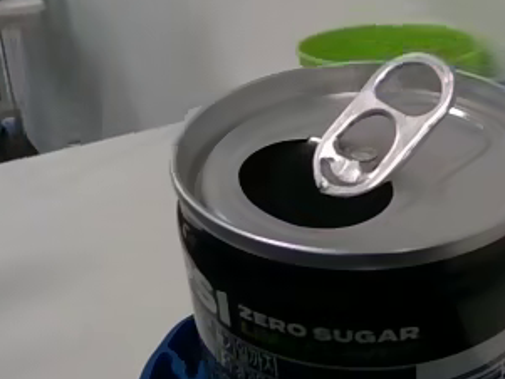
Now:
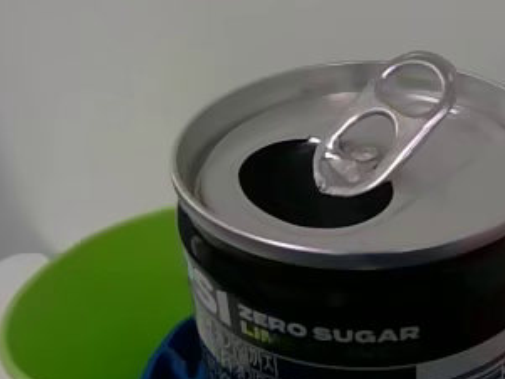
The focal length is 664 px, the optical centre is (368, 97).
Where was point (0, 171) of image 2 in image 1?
[215, 48]
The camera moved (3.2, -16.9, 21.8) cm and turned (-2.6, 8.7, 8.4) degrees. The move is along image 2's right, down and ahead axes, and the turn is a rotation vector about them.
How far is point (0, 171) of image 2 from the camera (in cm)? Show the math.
In image 1: (215, 48)
Lens distortion: too large to triangulate
Depth ~ 80.4 cm
